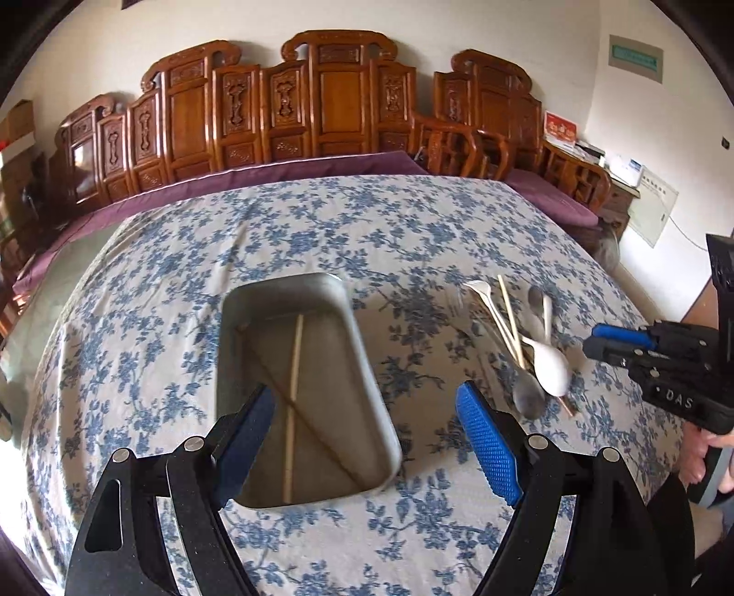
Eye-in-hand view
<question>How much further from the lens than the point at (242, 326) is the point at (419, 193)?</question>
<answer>29 cm</answer>
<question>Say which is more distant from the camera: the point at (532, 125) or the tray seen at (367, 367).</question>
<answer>the point at (532, 125)</answer>
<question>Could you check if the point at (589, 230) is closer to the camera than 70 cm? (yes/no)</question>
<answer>no</answer>
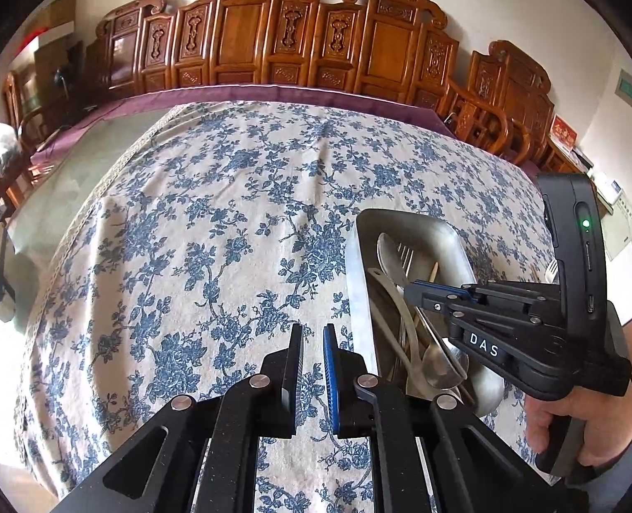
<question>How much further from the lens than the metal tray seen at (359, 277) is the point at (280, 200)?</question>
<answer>11 cm</answer>
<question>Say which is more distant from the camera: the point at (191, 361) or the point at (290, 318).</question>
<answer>the point at (290, 318)</answer>
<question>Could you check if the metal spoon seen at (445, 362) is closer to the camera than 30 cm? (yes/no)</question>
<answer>yes</answer>
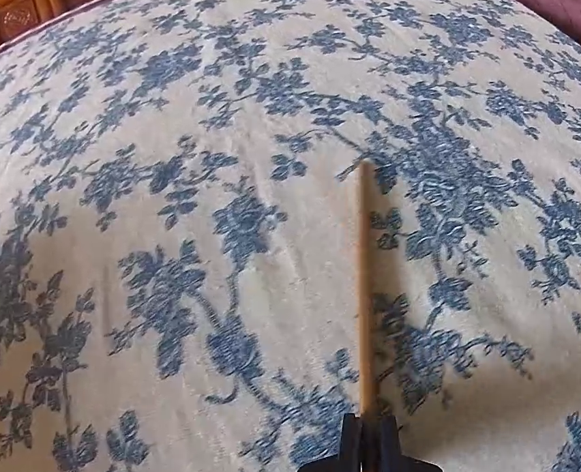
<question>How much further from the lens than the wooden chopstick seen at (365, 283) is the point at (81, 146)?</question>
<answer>9 cm</answer>
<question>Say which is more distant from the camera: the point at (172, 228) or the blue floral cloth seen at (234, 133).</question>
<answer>the blue floral cloth seen at (234, 133)</answer>
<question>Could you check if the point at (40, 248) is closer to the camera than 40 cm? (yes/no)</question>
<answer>yes</answer>
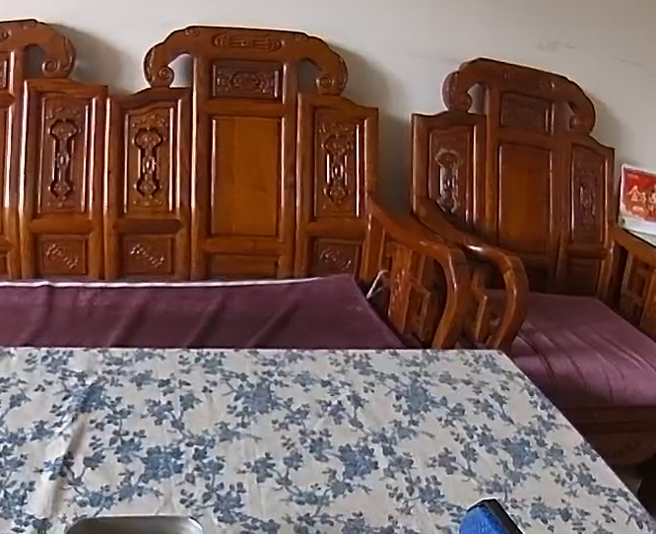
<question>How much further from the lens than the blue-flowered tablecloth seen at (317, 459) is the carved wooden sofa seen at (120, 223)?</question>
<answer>77 cm</answer>
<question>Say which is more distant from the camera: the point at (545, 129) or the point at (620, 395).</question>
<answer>the point at (545, 129)</answer>
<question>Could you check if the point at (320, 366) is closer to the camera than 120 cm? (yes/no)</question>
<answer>yes</answer>
